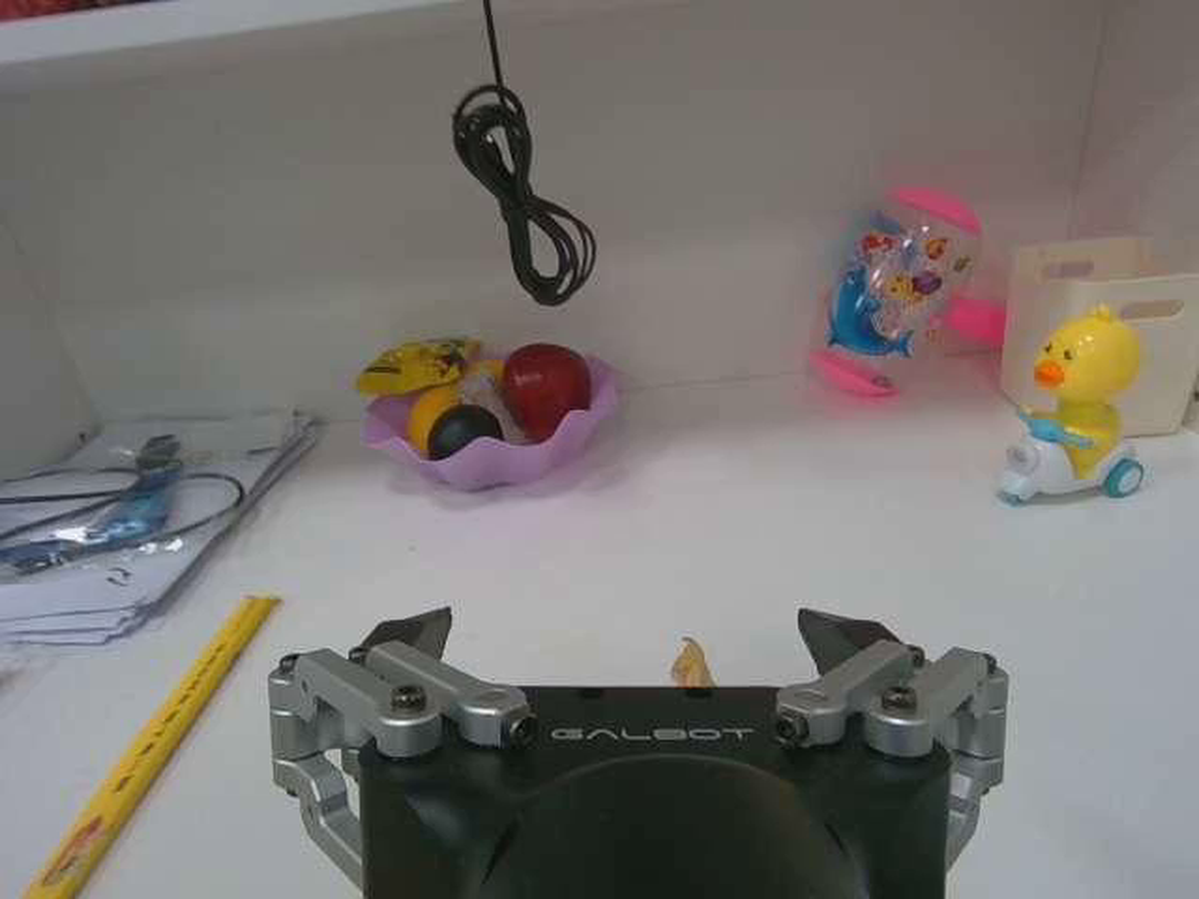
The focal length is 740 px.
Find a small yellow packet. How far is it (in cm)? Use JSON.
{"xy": [426, 364], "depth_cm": 62.6}
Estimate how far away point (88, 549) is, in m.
0.535
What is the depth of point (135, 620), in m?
0.470
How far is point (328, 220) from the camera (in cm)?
66.0
